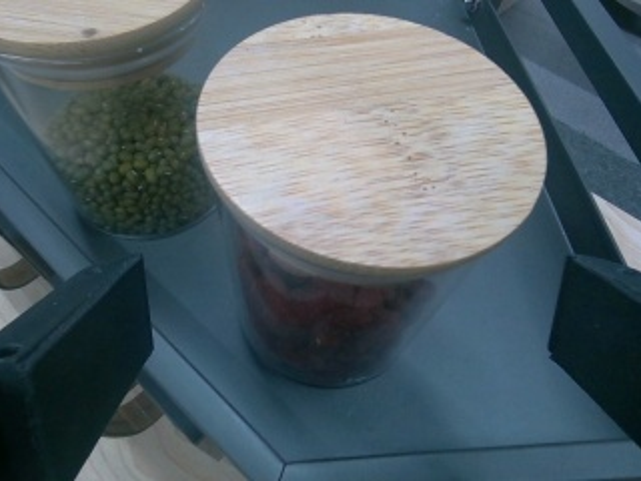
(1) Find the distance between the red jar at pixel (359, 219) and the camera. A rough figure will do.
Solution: about 0.07 m
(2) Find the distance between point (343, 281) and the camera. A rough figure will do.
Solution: about 0.08 m
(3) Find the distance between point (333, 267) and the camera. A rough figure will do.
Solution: about 0.07 m
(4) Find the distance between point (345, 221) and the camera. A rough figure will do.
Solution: about 0.07 m
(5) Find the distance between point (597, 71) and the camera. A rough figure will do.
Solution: about 0.16 m
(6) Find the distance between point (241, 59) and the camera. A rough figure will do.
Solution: about 0.09 m
